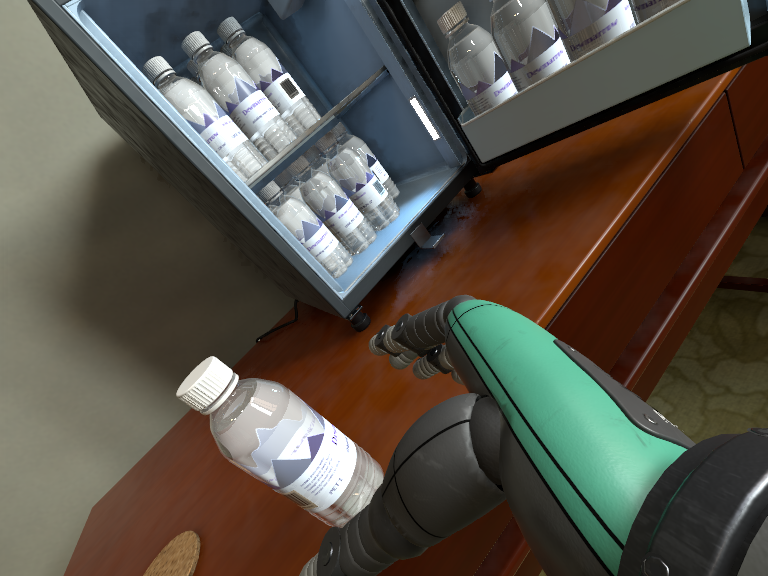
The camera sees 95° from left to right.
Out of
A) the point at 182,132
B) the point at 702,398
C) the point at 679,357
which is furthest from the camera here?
the point at 679,357

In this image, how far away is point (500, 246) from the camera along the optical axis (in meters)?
0.438

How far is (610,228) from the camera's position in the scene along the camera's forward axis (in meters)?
0.341

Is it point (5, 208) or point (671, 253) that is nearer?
point (671, 253)

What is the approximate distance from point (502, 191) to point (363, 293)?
0.890 feet

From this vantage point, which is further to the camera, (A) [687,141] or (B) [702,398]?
(B) [702,398]

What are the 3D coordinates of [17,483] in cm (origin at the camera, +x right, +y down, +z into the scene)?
(-69.1, 36.8, 66.3)

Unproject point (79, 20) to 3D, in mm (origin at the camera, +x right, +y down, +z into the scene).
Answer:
(-287, -252, 331)

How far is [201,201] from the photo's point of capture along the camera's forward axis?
21.75 inches

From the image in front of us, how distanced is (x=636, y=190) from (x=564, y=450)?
1.254ft

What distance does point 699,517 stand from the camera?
49 mm

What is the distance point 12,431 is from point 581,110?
3.434ft

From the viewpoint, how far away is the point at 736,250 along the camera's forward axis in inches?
18.28

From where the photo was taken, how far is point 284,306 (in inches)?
33.32

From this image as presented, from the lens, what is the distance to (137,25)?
0.420 metres

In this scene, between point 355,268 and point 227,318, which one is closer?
point 355,268

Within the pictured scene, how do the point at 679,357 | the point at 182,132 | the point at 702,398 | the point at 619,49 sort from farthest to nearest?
1. the point at 679,357
2. the point at 702,398
3. the point at 182,132
4. the point at 619,49

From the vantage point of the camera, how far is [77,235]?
25.87 inches

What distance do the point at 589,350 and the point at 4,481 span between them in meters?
1.005

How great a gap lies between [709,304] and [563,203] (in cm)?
92.9

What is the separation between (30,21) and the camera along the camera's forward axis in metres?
0.595

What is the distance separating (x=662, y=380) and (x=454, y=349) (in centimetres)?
110.6

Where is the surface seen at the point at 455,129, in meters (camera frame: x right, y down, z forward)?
(0.107, -0.237, 0.527)
